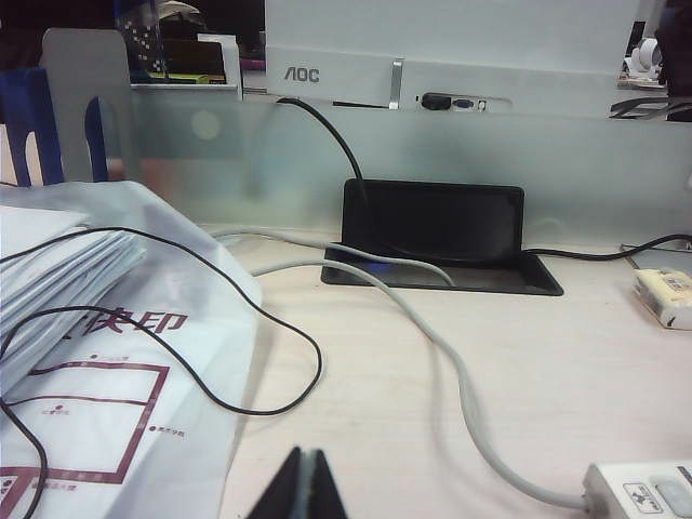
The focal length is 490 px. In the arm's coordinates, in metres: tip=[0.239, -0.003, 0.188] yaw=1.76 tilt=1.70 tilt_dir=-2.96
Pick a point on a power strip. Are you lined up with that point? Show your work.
Power strip: at (628, 491)
Where the gripper would land if lowered vertically: below the picture
Error right in the picture ~ 0.153 m
Error up in the picture ~ 0.121 m
Picture right, in the arm's axes = (cos(yaw), sin(yaw)) = (cos(1.76), sin(1.76)) = (-0.188, 0.982)
Picture up, in the arm's axes = (-sin(yaw), cos(yaw)) = (-0.982, -0.188)
Move = error right * picture right + error up * picture up = 0.153 * (-0.188, 0.982) + 0.121 * (-0.982, -0.188) = (-0.148, 0.127) m
Goal = tip + move = (0.239, -0.003) + (-0.148, 0.127) = (0.091, 0.124) m
Distance to move = sqrt((-0.148)**2 + 0.127**2) = 0.195 m
Lined up (within 0.02 m)? 0.195 >= 0.02, so no
